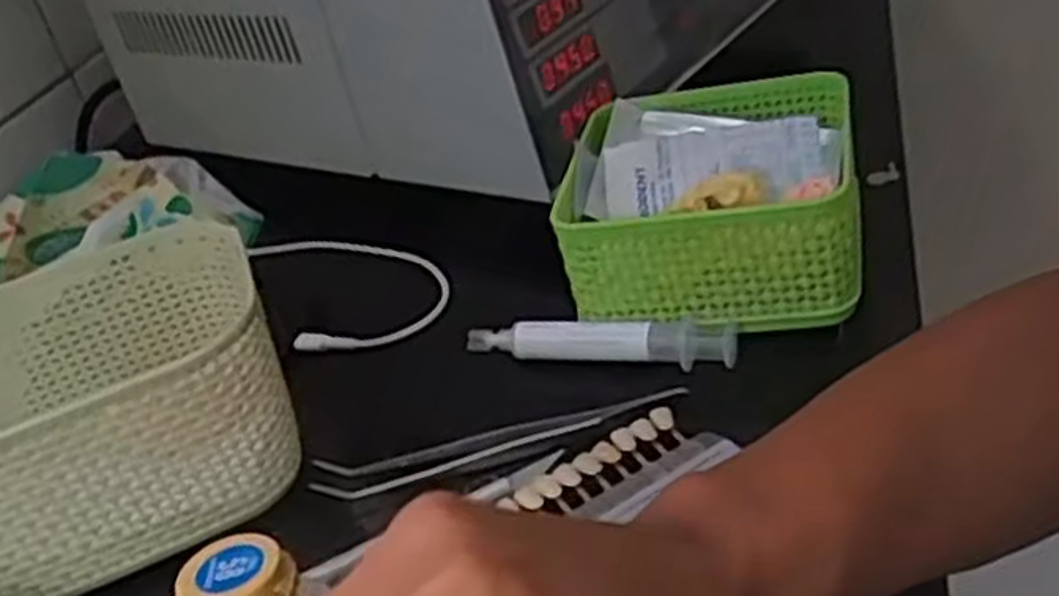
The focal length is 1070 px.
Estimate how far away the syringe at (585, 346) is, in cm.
49.0
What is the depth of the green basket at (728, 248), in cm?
51.6
